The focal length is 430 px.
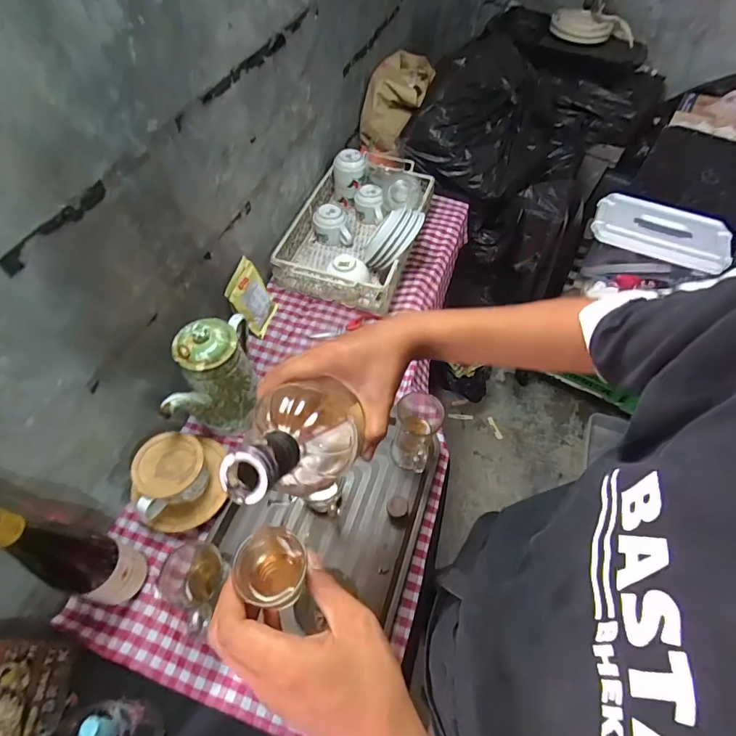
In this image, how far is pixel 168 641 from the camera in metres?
0.597

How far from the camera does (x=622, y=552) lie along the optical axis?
248 mm

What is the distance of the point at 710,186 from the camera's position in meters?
1.336

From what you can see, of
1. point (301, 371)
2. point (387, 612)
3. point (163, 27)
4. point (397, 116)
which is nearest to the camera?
point (301, 371)

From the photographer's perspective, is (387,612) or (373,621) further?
(387,612)

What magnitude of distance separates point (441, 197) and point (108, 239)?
83.5cm

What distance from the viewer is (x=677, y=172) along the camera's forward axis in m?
1.345

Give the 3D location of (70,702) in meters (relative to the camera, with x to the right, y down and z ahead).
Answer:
(-0.380, 0.426, 0.549)

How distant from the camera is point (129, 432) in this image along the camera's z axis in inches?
24.58

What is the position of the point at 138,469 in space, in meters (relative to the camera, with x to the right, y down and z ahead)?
(-0.332, 0.146, 0.623)

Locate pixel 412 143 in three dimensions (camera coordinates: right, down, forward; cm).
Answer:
(11.0, -55.1, 105.7)

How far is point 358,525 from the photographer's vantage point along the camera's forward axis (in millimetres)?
684

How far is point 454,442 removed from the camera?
5.045 ft

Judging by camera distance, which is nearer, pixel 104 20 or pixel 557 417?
pixel 104 20

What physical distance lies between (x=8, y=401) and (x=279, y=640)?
0.402 metres

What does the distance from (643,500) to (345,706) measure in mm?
208

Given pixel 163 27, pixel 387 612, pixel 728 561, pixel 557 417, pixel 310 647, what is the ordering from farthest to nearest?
pixel 557 417 > pixel 387 612 > pixel 163 27 > pixel 310 647 > pixel 728 561

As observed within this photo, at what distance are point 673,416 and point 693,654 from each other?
14.8 centimetres

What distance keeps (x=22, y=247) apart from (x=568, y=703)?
0.568 metres

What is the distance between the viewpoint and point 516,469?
1.443 meters

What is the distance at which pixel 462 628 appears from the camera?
1.275 ft

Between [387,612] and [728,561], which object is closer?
[728,561]

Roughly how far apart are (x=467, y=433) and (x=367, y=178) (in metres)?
0.948
